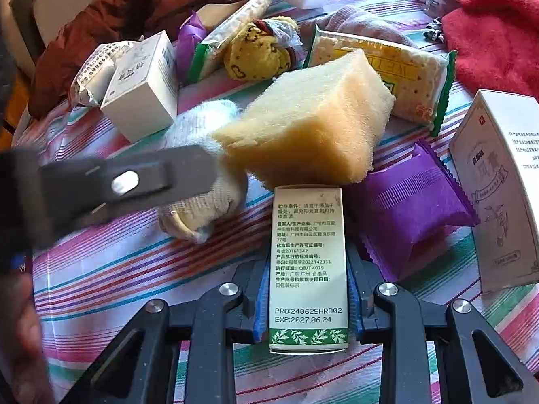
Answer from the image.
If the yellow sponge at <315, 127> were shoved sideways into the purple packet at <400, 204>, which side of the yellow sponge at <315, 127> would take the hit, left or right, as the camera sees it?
right
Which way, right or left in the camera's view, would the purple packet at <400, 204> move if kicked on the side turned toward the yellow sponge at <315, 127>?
right
